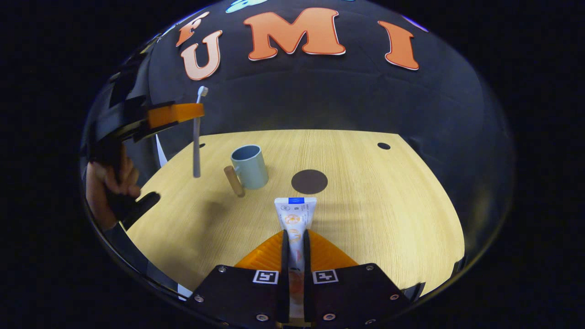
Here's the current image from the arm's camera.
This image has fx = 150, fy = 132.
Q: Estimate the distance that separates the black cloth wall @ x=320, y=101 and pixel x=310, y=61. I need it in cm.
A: 18.5 cm
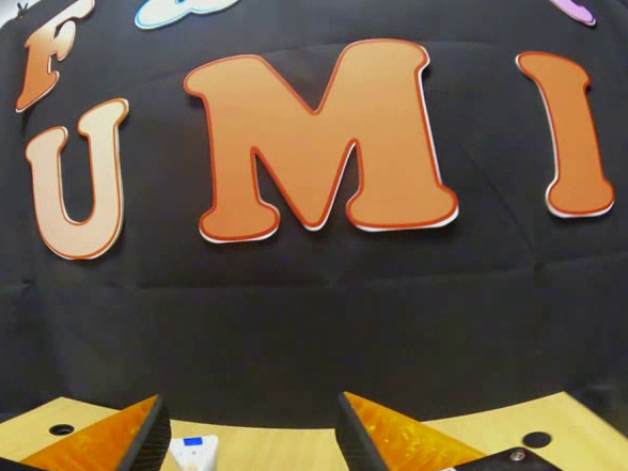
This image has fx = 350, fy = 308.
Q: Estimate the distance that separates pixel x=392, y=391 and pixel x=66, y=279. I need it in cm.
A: 60.1 cm
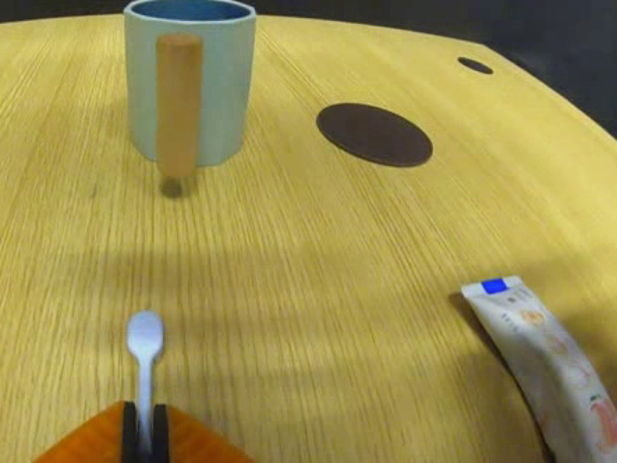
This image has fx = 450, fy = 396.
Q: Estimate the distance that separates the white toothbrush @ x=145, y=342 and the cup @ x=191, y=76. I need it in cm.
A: 13.9 cm
